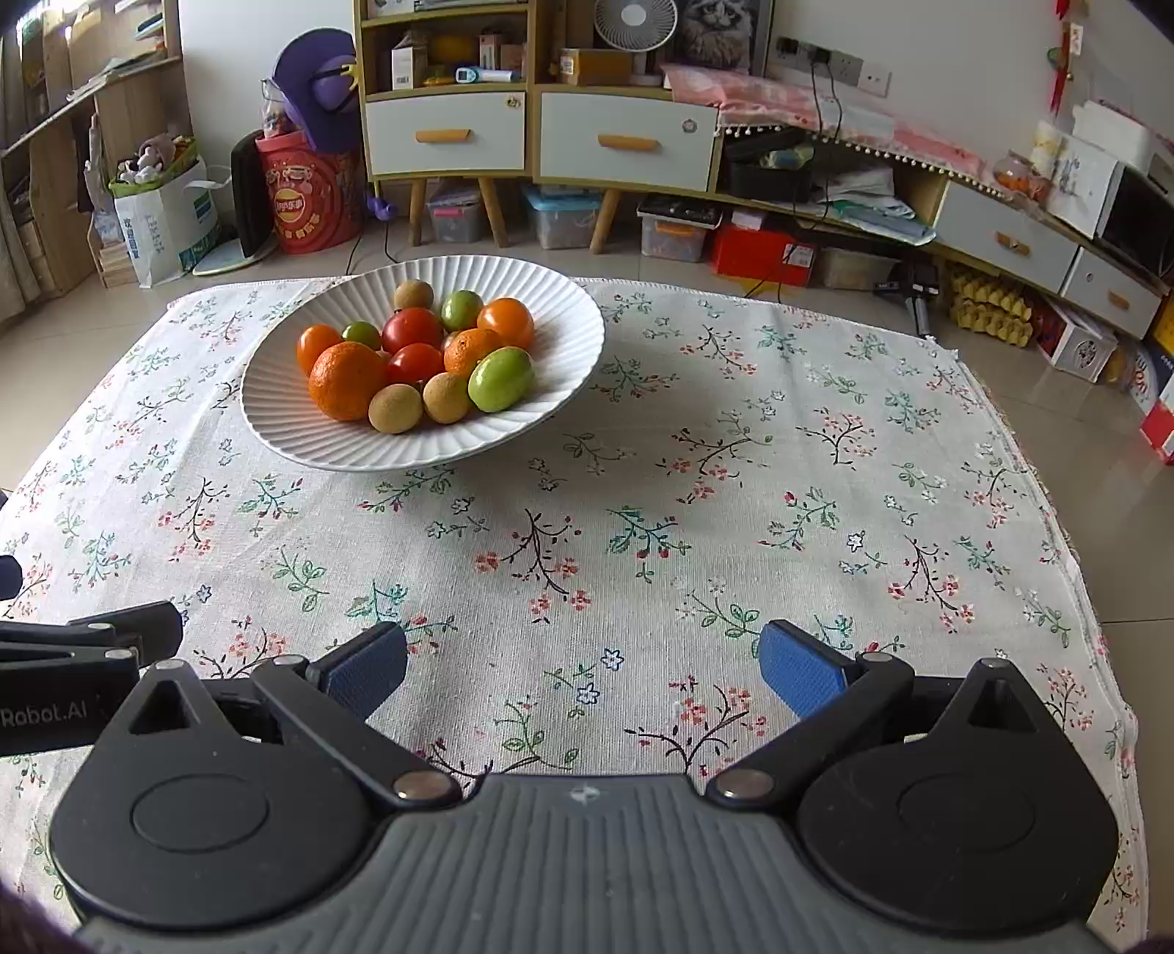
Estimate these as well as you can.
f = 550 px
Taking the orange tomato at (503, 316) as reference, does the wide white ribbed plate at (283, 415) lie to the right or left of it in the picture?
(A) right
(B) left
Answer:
B
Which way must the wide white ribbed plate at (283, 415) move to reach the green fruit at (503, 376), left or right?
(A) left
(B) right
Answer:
B
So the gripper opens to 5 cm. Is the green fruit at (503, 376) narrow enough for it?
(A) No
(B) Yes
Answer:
B
